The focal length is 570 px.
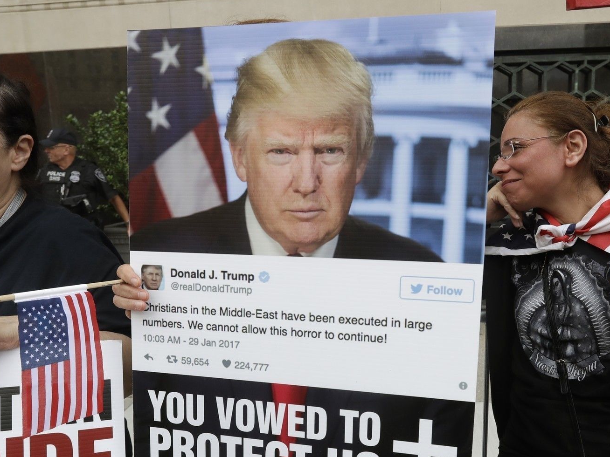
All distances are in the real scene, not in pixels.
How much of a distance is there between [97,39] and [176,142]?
7.21 m

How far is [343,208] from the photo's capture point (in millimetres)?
1382

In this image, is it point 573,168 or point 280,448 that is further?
point 573,168

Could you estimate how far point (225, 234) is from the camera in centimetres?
149

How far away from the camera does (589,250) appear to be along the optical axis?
1659 mm

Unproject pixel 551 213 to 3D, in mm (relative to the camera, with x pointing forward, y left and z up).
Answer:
(1778, -768, 46)

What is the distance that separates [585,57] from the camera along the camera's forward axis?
269 inches

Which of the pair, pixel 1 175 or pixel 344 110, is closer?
pixel 344 110

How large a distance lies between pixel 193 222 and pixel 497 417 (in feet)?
3.98

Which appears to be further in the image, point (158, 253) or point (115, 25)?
point (115, 25)

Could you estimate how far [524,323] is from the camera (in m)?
1.74

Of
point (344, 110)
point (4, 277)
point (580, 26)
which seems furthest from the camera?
point (580, 26)

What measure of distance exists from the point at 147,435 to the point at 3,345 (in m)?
0.46

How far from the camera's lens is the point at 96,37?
25.9 feet

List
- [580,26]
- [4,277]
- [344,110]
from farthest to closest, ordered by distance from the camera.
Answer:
[580,26]
[4,277]
[344,110]

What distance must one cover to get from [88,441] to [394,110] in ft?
4.10

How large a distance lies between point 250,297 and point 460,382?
56cm

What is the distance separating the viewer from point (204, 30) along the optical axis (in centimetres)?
147

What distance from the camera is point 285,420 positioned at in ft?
4.82

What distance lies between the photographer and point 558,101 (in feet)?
5.77

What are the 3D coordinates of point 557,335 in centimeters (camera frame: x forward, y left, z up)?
(165, -74, -31)

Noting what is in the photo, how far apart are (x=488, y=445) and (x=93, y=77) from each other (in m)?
6.78

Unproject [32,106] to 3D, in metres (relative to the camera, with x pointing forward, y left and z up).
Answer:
(1.90, 0.89, 0.39)
